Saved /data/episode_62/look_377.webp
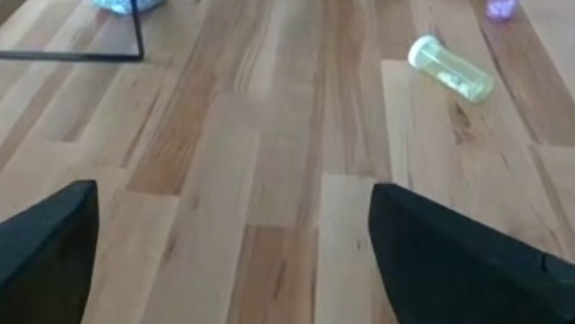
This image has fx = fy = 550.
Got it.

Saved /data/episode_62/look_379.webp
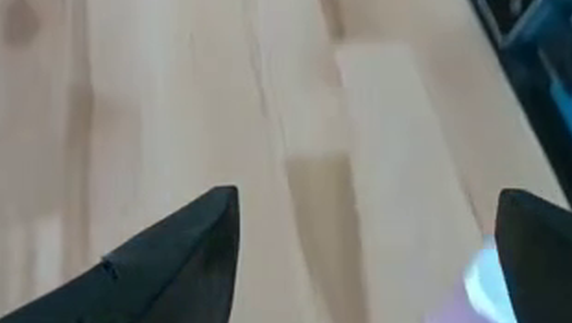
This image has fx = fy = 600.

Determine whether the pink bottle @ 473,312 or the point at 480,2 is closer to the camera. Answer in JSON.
{"value": "pink bottle @ 473,312"}
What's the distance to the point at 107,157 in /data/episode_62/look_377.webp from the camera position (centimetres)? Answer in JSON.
{"value_cm": 37.8}
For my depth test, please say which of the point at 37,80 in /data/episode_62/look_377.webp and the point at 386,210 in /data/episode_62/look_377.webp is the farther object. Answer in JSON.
{"value": "point at 37,80 in /data/episode_62/look_377.webp"}
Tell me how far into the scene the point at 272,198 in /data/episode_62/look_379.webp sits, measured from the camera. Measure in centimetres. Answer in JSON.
{"value_cm": 26.5}
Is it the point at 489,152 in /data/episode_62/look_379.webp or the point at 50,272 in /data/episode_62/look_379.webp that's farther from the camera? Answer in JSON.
{"value": "point at 489,152 in /data/episode_62/look_379.webp"}
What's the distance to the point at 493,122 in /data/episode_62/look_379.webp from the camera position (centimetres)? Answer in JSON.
{"value_cm": 30.4}
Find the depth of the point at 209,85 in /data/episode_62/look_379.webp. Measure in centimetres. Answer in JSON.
{"value_cm": 29.3}
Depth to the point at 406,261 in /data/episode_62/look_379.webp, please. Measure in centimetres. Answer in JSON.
{"value_cm": 25.7}
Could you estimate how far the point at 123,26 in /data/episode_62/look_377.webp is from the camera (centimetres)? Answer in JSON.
{"value_cm": 52.1}
